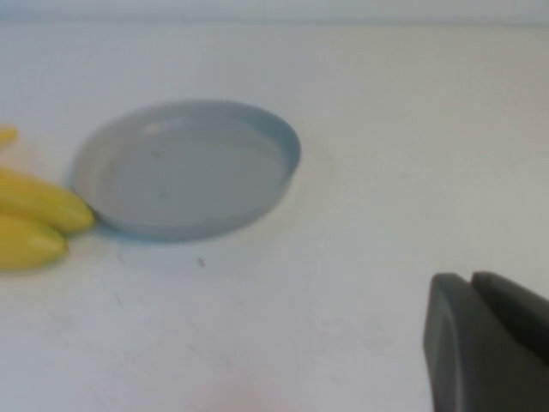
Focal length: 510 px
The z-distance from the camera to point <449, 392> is 0.103 m.
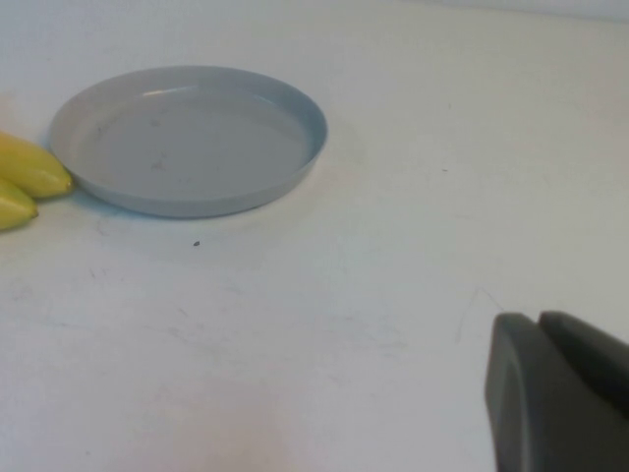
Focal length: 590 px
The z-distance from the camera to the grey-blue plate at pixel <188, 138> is 0.458 m.
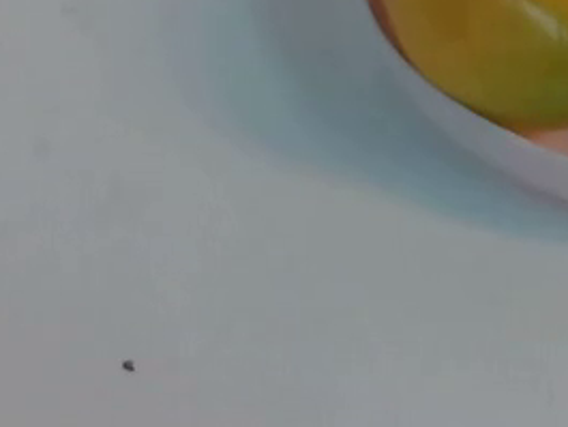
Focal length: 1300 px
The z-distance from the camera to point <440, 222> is 0.322 m.
